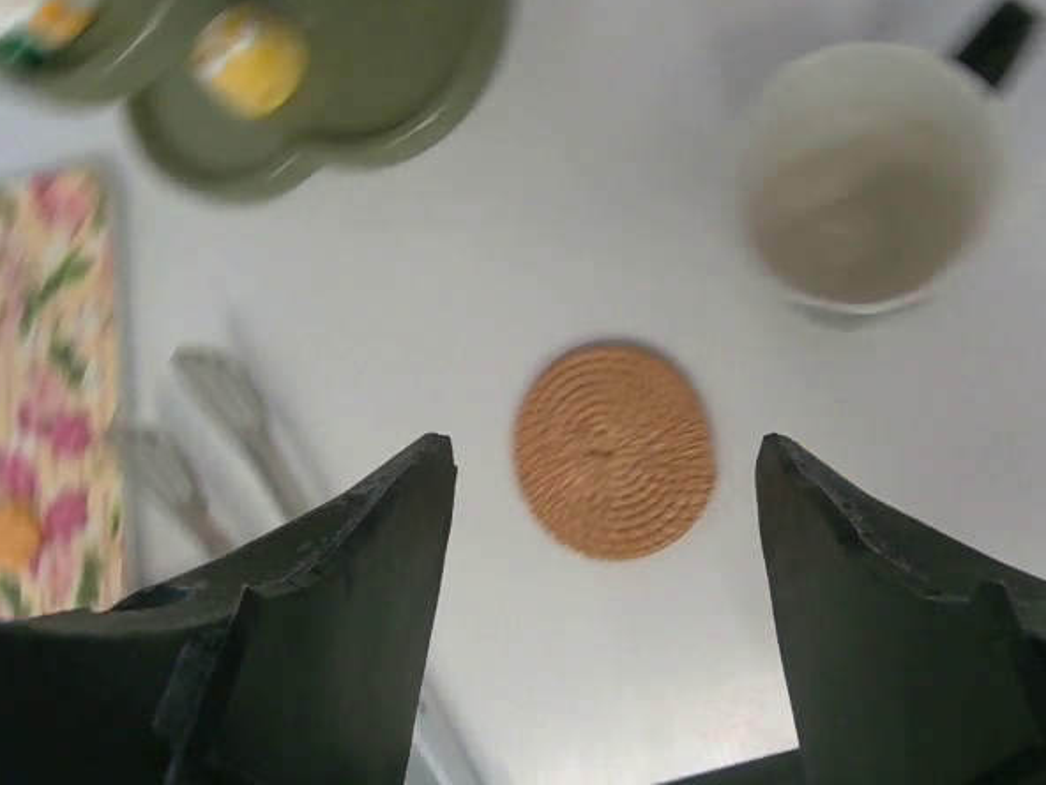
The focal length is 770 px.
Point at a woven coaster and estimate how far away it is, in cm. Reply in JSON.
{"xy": [615, 467], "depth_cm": 35.1}
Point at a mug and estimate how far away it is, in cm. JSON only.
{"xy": [875, 149], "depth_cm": 25.7}
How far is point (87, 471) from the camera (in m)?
0.45
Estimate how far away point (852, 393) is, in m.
0.33
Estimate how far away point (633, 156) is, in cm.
36.1
